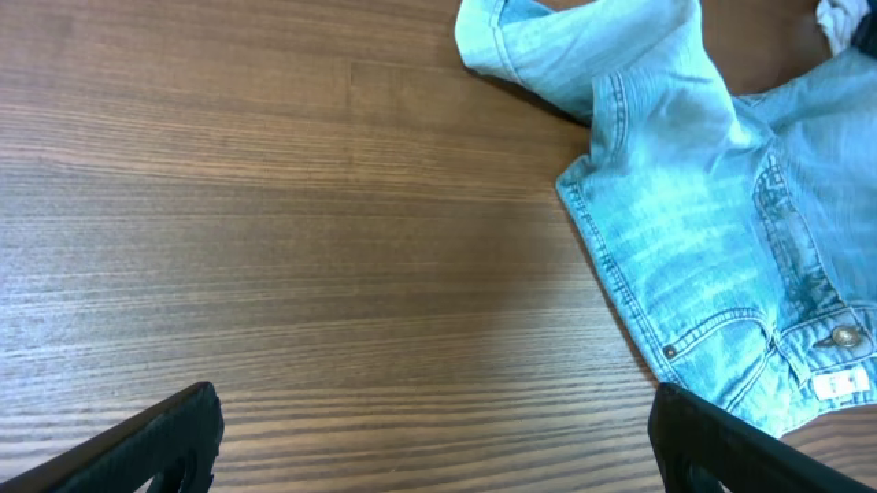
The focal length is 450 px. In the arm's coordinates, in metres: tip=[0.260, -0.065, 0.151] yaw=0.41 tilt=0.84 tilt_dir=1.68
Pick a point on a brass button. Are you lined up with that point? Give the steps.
Brass button: at (844, 334)
Going straight down, the gripper lands at: (341, 403)
Offset right in the image: about 0.399 m
Offset up in the image: about 0.055 m
Image right, in the arm's axes = (cos(yaw), sin(yaw)) = (cos(0.41), sin(0.41)) = (0.917, 0.399)
Image up, in the arm's axes = (-sin(yaw), cos(yaw)) = (-0.399, 0.917)
Move = offset right * image right + offset up * image up = 0.399 * (0.917, 0.399) + 0.055 * (-0.399, 0.917) = (0.344, 0.210) m
Goal = tip + move = (0.260, -0.065) + (0.344, 0.210) = (0.604, 0.145) m
Distance to move = sqrt(0.344^2 + 0.210^2) = 0.403 m
Lined up (within 0.02 m)? 0.403 >= 0.02, so no
